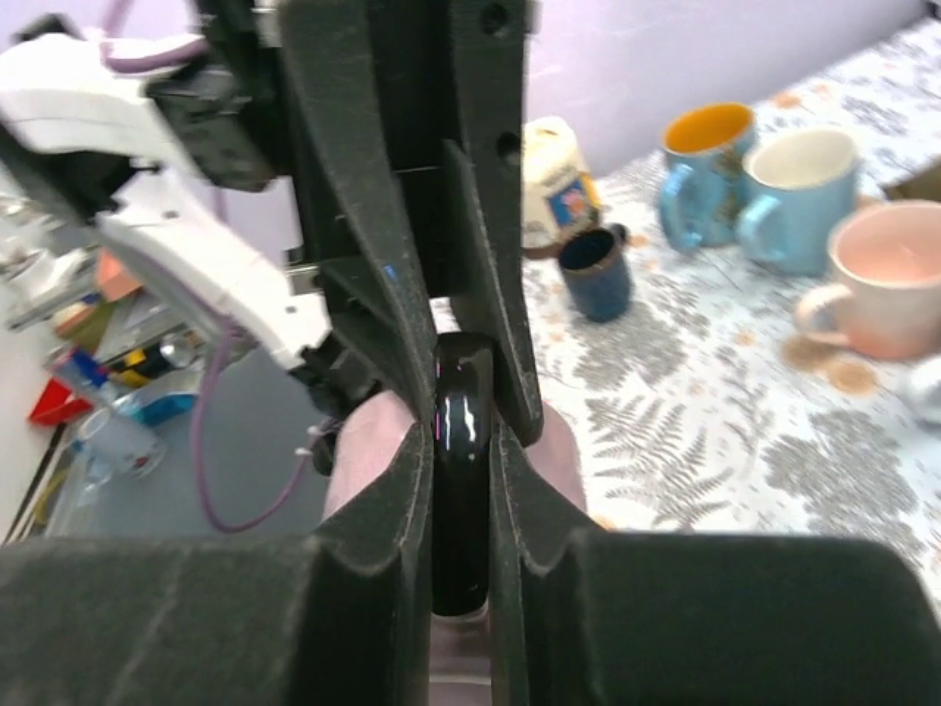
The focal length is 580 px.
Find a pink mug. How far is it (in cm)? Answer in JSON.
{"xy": [884, 294], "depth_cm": 39.3}
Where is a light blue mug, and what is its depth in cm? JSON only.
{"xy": [809, 194], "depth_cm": 45.0}
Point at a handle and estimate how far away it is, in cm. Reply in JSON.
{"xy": [678, 187], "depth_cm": 52.8}
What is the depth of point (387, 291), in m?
0.151
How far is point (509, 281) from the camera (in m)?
0.153
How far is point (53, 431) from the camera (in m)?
2.470
